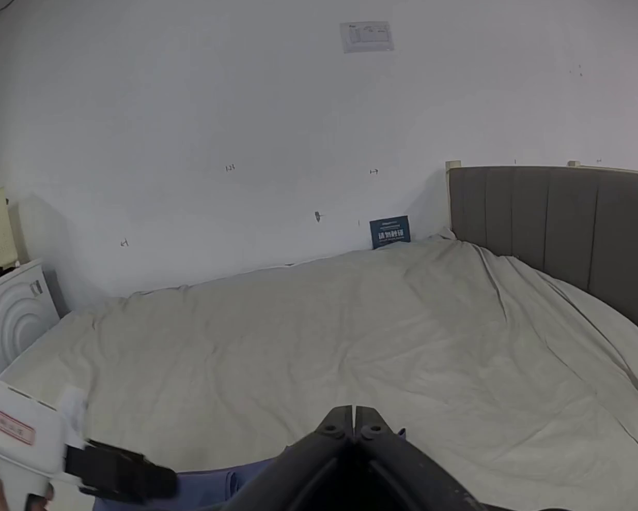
[request] Compute the depth difference, point (131, 264) minus point (218, 310). Use a full sentence.
[reply] Behind point (218, 310), at a greater camera distance, sits point (131, 264), by 17.1 in.
[request] What is the distance between the camera and point (451, 44)? Use a full sentence.
[reply] In camera coordinates, point (451, 44) has a depth of 42.0 in.
[request] Which is the more distant of point (535, 91) and point (388, 347)? Use a full sentence.
[reply] From the camera's viewpoint, the farther of point (535, 91) and point (388, 347) is point (535, 91).
[request] What margin of depth does point (544, 328) have over point (544, 378)? Use a full sentence.
[reply] Measured from the camera, point (544, 328) sits behind point (544, 378) by 3.8 in.
